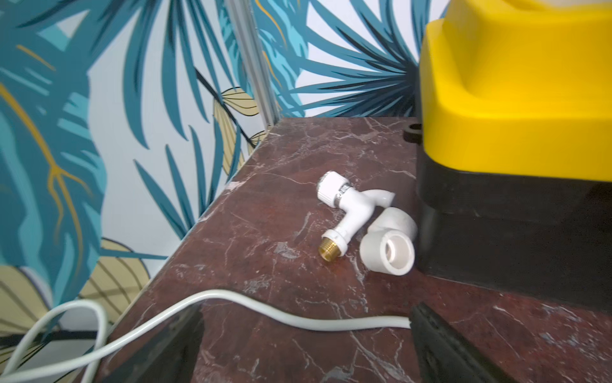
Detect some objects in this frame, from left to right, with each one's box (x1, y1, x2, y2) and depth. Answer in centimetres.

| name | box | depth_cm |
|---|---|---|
| white plastic faucet | [317, 171, 395, 261] | 24.7 |
| white pipe elbow fitting | [360, 207, 417, 275] | 18.5 |

